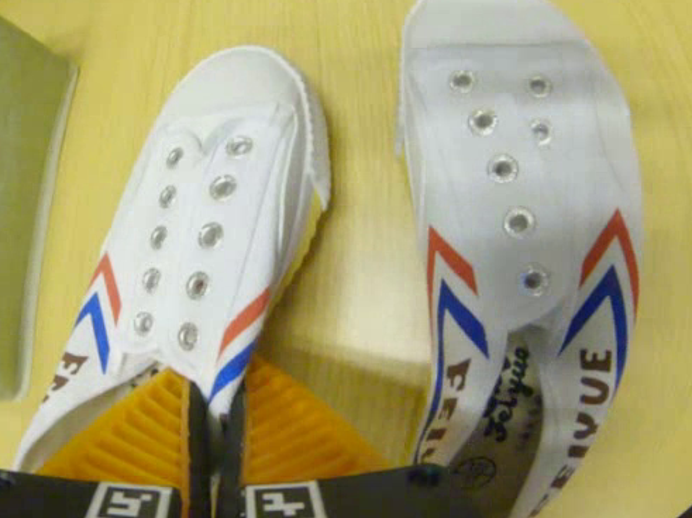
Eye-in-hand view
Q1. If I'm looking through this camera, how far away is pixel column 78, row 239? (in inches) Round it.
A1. 9

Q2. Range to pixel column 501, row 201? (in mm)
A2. 130

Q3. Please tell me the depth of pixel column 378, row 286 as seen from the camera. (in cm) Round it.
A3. 19

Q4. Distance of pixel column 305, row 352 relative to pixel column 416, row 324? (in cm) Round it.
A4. 5

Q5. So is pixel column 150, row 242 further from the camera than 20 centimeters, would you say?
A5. No

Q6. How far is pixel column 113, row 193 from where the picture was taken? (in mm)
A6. 227

